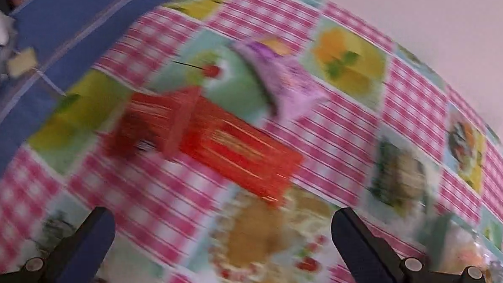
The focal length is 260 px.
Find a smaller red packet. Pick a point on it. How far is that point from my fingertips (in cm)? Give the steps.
Where the fingertips would meet: at (220, 203), depth ≈ 13.1 cm
Smaller red packet: at (219, 140), depth ≈ 22.7 cm
Forward = object depth − fingertip depth = 22.7 − 13.1 = 9.6 cm
Right of the fingertips ≈ -0.2 cm
Down from the fingertips ≈ -3.1 cm
Straight-line distance = √(forward² + right² + down²) = √(9.6² + (-0.2)² + (-3.1)²) = 10.1 cm
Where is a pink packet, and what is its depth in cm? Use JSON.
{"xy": [291, 87], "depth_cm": 23.5}
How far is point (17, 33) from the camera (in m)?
0.279
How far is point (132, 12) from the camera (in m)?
0.306
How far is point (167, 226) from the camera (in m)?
0.200
